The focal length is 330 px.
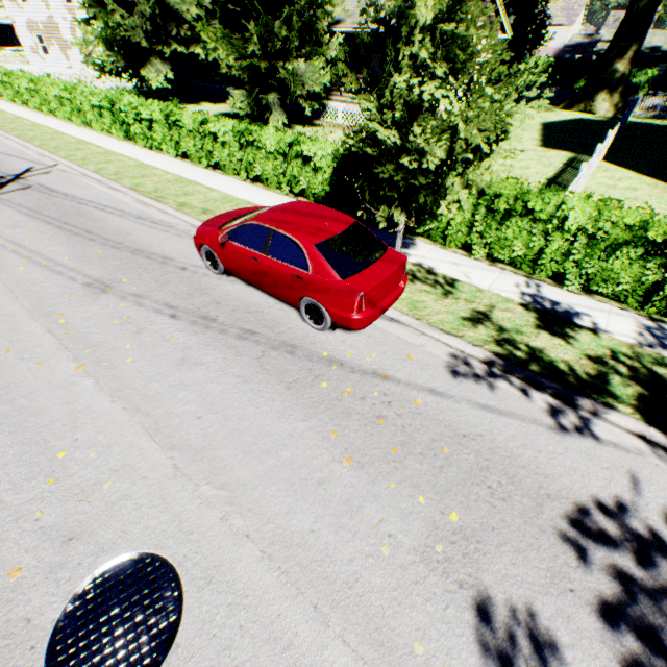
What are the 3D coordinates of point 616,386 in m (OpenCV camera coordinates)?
(4.54, 0.84, 5.35)

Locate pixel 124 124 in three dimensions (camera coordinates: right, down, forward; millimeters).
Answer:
(-10020, -10020, 15992)

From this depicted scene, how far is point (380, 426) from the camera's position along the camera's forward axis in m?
4.79

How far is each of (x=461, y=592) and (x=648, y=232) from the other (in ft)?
22.3

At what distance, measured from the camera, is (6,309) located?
257 inches

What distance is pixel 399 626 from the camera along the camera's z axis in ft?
10.4

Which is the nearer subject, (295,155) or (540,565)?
(540,565)

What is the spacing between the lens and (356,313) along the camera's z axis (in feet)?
18.2

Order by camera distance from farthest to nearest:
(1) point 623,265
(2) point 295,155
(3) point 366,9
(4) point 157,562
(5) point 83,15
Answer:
(5) point 83,15, (2) point 295,155, (1) point 623,265, (3) point 366,9, (4) point 157,562

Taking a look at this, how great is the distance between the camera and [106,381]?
525 cm

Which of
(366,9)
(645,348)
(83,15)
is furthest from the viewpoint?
(83,15)

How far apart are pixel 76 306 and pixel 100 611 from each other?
5498 millimetres

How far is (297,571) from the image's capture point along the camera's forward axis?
3.46m

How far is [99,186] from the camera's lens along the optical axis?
1174 cm

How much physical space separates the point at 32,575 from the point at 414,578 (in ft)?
12.7

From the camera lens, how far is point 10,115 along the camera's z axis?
19.8 m

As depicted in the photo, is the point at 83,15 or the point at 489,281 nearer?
the point at 489,281

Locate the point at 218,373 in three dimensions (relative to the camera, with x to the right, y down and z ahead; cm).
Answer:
(-188, 65, 544)

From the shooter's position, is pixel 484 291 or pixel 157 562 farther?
pixel 484 291

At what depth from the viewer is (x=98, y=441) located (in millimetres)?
4488

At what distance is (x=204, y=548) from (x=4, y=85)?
33.0 m

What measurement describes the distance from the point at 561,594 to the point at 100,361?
22.7 feet

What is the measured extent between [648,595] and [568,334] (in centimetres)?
410
